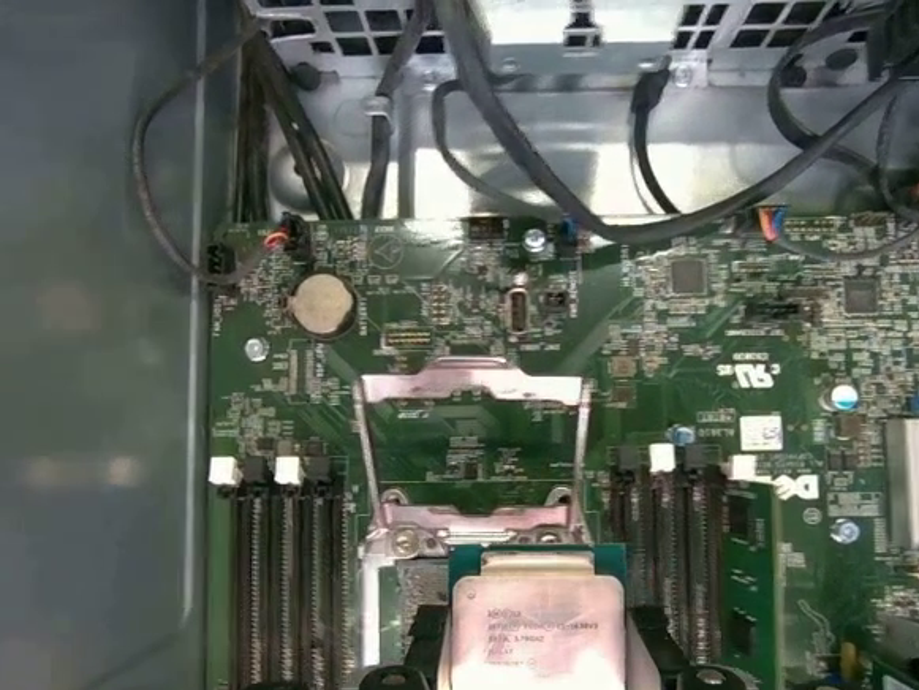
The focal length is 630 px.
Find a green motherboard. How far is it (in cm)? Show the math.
Position in the image: (712, 350)
Edge pixels: (238, 461), (884, 461)
Apparent size = 884 - 238 = 646 px
Real size ≈ 20.8 cm
Depth = focal length · real size / apparent size = 630 · 20.8 / 646 = 20.3 cm
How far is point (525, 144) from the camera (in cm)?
16.2
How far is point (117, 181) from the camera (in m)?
0.167
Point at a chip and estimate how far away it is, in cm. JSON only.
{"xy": [530, 649], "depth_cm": 15.4}
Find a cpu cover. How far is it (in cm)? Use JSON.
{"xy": [476, 382], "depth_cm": 20.7}
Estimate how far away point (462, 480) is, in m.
0.207
